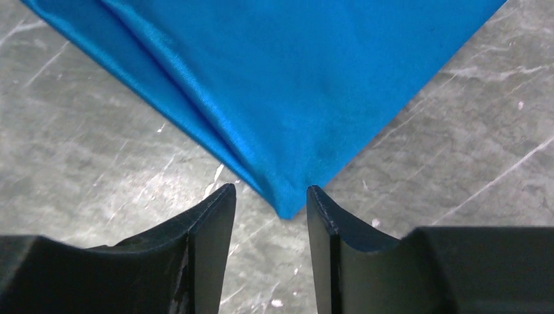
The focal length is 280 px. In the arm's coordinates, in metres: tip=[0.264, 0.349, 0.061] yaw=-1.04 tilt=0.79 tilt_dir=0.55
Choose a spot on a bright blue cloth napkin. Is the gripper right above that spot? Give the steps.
Bright blue cloth napkin: at (281, 78)
Spot straight below the gripper: (274, 178)
Offset right in the image ≈ 0.005 m
Offset up in the image ≈ 0.066 m
Image right, in the arm's axes = (cos(yaw), sin(yaw)) = (cos(-1.04), sin(-1.04)) = (0.506, -0.862)
Image up, in the arm's axes = (-sin(yaw), cos(yaw)) = (0.862, 0.506)
Move = offset right × image right + offset up × image up = 0.005 × (0.506, -0.862) + 0.066 × (0.862, 0.506) = (0.059, 0.029) m
New position = tip + move = (0.264, 0.349) + (0.059, 0.029) = (0.323, 0.378) m
Distance to move = √(0.059² + 0.029²) = 0.066 m
Lined up (within 0.02 m)? 0.066 ≥ 0.02, so no
